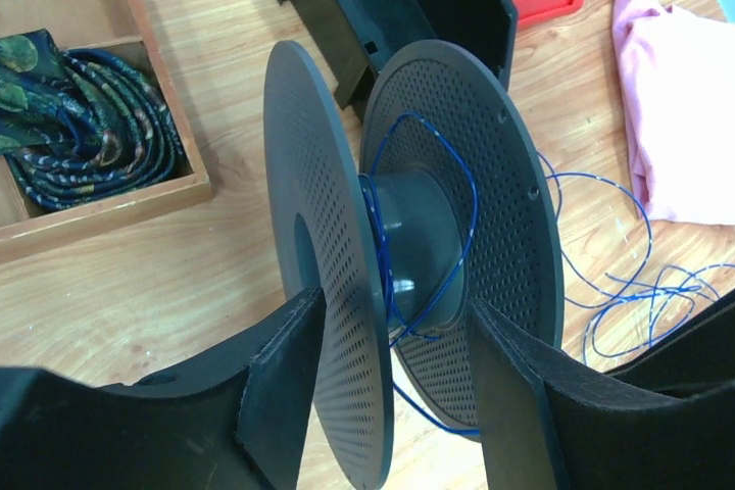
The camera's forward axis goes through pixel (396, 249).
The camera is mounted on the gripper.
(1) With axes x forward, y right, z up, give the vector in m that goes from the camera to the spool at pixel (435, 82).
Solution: [0.184, 0.016, 0.070]
